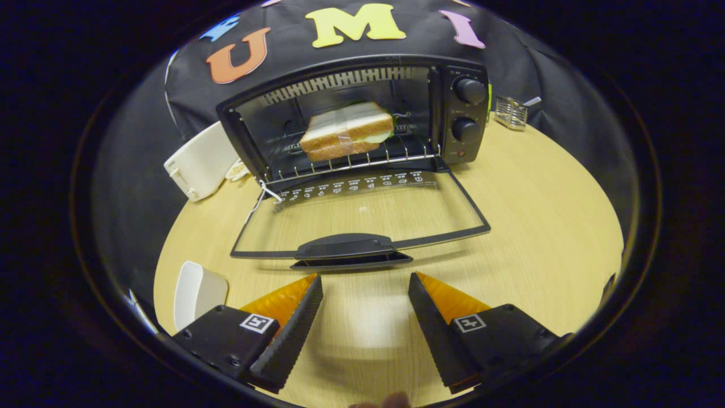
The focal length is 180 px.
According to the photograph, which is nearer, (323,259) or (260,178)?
(323,259)

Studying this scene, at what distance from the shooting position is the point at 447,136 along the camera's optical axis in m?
0.20

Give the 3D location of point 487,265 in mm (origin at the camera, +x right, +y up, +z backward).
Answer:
(128, -73, -153)

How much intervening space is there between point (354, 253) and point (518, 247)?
0.19m

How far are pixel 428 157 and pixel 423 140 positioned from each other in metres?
0.03

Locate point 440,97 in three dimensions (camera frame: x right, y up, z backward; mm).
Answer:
(85, 145, -162)

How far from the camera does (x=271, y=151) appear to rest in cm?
26.6

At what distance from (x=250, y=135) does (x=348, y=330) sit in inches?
11.99

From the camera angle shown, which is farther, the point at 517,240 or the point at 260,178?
the point at 260,178

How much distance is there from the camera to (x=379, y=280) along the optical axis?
0.542 ft

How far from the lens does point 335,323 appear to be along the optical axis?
5.31 inches

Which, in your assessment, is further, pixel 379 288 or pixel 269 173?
pixel 269 173

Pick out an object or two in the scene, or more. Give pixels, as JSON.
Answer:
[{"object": "wooden table", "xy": [532, 187]}, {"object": "toaster oven", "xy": [352, 113]}]

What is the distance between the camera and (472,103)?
0.15 m

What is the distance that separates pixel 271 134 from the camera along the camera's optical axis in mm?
260

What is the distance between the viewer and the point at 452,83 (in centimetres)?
13.8

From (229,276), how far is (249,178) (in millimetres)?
268

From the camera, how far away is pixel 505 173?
243 mm
